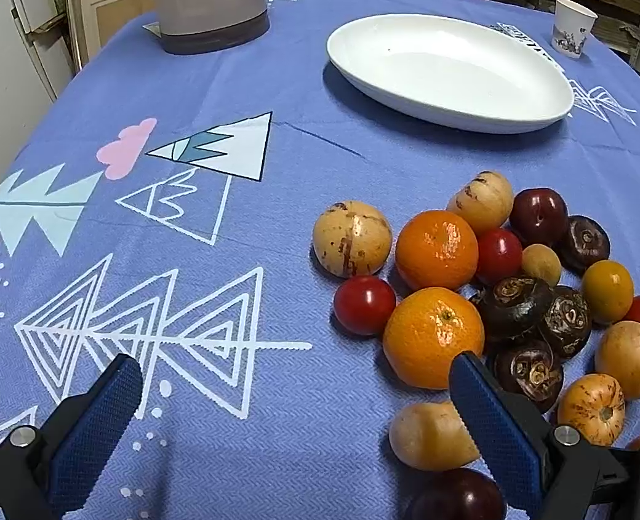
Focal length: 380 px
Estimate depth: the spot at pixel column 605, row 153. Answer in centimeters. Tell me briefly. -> Somewhere near 28.9 cm.
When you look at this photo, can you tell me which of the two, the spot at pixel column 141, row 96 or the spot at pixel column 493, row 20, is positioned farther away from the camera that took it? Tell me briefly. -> I'd go with the spot at pixel column 493, row 20.
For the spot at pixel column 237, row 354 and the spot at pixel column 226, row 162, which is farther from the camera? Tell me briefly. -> My answer is the spot at pixel column 226, row 162.
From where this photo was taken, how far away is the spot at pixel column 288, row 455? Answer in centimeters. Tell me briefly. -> Somewhere near 15.9 cm.
